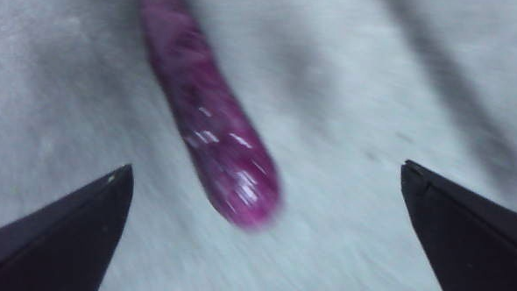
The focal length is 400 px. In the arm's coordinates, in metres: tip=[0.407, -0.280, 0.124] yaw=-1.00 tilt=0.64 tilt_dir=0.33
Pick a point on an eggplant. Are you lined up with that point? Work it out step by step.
Eggplant: at (205, 104)
Going straight down, the gripper lands at: (245, 184)
Error right in the image ≈ -0.021 m
Error up in the image ≈ 0.040 m
Image right, in the arm's axes = (cos(yaw), sin(yaw)) = (cos(-1.00), sin(-1.00)) = (0.540, -0.841)
Image up, in the arm's axes = (-sin(yaw), cos(yaw)) = (0.841, 0.540)
Move = error right · image right + error up · image up = -0.021 · (0.540, -0.841) + 0.040 · (0.841, 0.540) = (0.022, 0.039) m
New position = tip + move = (0.407, -0.280) + (0.022, 0.039) = (0.429, -0.241) m
Length of the move = √(0.022² + 0.039²) = 0.045 m
Lined up (within 0.02 m)? 0.045 ≥ 0.02, so no
